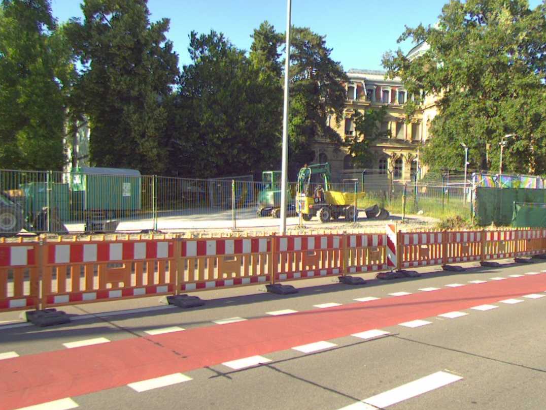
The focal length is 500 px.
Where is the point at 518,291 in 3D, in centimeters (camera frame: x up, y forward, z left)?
(-161, 950, -507)

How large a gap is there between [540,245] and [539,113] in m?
29.2

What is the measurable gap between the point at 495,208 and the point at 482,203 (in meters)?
1.35

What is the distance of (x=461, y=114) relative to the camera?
159ft

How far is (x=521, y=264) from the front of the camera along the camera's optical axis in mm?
14884

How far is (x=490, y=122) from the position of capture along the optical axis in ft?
141

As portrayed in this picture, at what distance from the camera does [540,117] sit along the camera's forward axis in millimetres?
43031

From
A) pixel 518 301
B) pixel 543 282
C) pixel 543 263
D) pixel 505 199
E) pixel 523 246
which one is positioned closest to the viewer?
pixel 518 301

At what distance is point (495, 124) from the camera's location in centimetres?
4435

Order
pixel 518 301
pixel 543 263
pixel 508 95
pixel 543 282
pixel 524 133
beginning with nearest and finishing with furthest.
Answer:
pixel 518 301
pixel 543 282
pixel 543 263
pixel 524 133
pixel 508 95

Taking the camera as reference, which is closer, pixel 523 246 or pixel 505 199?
pixel 523 246

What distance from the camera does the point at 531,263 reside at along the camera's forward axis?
49.7ft

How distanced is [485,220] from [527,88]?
2870 cm

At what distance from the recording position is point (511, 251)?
52.4ft

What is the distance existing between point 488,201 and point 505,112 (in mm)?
25581

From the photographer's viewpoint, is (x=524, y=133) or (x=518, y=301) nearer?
(x=518, y=301)

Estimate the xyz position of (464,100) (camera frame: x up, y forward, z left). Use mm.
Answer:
(9629, 47662, -20085)

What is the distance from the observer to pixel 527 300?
8.62 m

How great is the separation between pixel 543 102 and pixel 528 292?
41.7 metres

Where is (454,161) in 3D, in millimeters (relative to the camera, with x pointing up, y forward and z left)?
(4765, 56815, -22885)

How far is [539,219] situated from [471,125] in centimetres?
3125

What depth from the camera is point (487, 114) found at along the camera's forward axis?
148 feet

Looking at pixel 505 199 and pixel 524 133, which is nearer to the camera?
pixel 505 199
